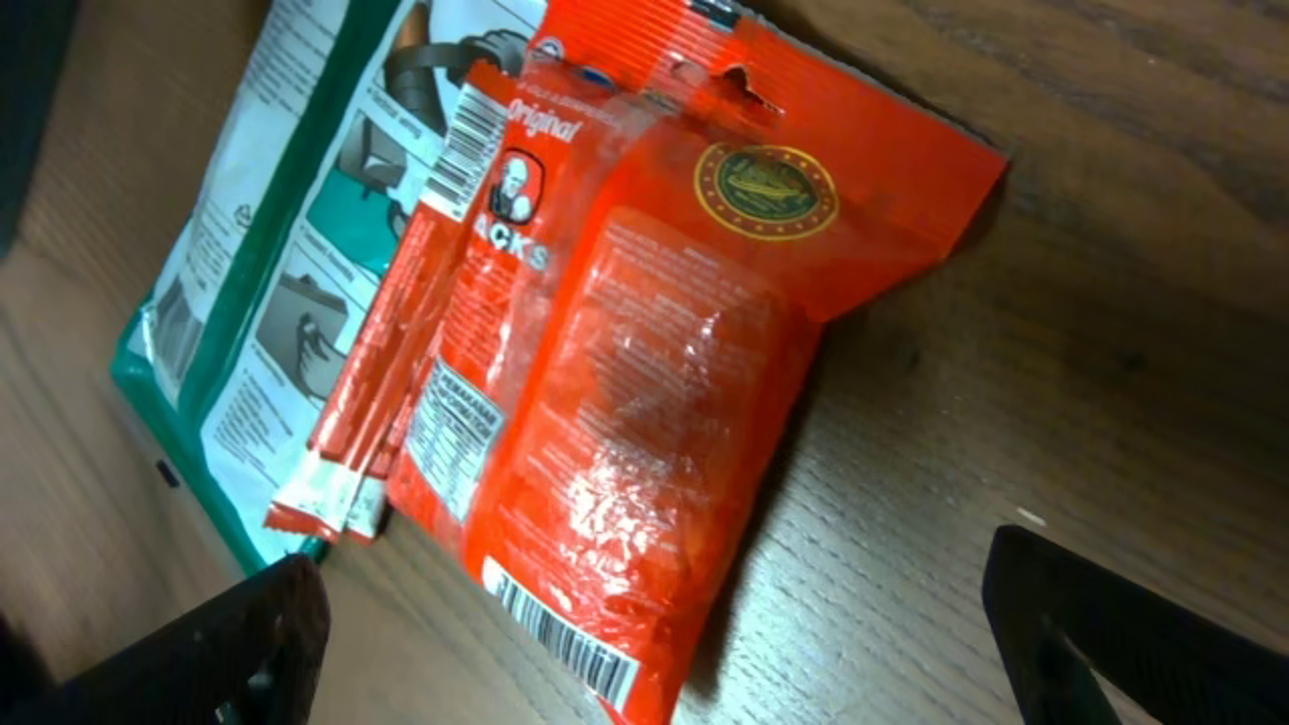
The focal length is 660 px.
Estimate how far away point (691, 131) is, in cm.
13.8
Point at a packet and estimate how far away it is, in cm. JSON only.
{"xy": [699, 228], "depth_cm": 12.5}
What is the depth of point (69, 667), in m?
0.315
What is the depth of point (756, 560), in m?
0.157
